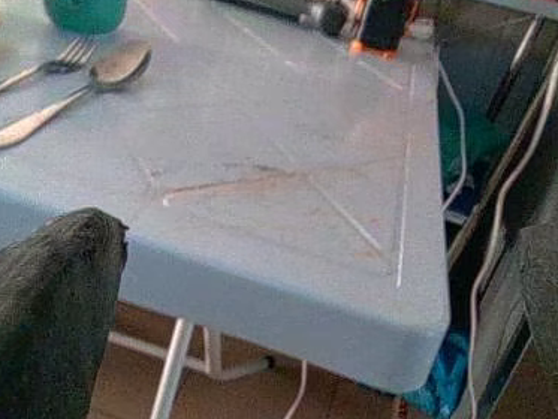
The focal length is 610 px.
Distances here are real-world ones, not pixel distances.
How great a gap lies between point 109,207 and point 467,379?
89.1 cm

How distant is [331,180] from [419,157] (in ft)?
0.375

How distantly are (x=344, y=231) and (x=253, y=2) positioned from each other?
1.757 ft

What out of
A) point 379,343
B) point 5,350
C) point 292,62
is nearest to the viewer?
point 5,350

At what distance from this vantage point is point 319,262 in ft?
1.085

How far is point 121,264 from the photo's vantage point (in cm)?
10.4

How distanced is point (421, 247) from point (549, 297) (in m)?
0.281

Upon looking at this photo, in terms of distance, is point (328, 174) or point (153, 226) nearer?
point (153, 226)

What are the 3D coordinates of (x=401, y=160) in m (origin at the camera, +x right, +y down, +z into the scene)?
(0.098, -0.039, 0.487)

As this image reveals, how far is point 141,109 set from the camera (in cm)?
44.6

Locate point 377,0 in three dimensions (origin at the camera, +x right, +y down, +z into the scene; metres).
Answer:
(0.122, -0.257, 0.745)

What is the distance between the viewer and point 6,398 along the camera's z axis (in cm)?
6.2

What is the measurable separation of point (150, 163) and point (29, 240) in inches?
11.95

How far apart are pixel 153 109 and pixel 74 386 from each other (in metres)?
0.388

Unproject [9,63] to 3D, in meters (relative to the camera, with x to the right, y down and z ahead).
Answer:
(-0.208, -0.113, 0.462)

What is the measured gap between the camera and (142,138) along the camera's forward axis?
0.408m

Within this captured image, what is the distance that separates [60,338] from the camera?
75 mm

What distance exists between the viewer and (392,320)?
0.305 m

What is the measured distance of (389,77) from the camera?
696 mm

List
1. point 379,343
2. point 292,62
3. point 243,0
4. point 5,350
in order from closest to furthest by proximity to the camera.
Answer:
point 5,350, point 379,343, point 292,62, point 243,0

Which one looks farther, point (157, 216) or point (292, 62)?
point (292, 62)

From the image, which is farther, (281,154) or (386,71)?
(386,71)

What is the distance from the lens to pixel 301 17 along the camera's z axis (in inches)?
31.67
